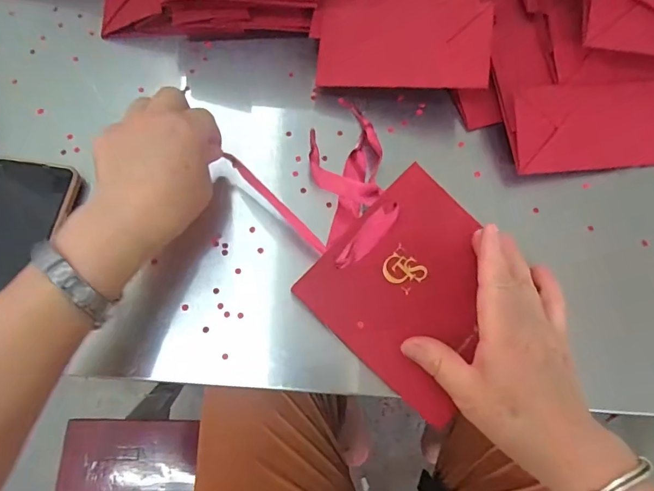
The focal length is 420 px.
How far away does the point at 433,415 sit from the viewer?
0.291 metres

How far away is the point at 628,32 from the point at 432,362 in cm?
30.0

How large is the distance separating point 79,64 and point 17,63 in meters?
0.059

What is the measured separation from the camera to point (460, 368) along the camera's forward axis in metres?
0.284

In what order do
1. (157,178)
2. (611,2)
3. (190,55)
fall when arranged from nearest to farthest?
(157,178), (611,2), (190,55)

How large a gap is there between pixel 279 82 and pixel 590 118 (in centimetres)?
26.7

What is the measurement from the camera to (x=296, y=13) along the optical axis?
1.304ft

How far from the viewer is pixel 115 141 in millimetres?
264

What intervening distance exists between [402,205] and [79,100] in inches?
12.24

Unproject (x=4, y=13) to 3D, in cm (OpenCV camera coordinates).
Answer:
(-32.8, -23.6, 39.1)

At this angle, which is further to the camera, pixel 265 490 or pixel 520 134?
pixel 265 490

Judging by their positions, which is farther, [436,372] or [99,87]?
[99,87]

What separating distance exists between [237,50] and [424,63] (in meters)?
0.181

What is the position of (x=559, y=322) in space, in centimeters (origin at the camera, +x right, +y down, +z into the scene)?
(15.9, 5.4, 30.6)

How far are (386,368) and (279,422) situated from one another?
0.188 m

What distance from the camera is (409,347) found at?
0.298 m

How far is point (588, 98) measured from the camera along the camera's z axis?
0.370m

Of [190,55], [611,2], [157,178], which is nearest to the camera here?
[157,178]

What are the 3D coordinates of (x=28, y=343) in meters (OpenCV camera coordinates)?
(-0.165, 0.054, 0.213)

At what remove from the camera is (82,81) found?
0.374 metres

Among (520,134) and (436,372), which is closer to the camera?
(436,372)

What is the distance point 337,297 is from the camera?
312 mm

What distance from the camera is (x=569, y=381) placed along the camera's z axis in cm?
27.5
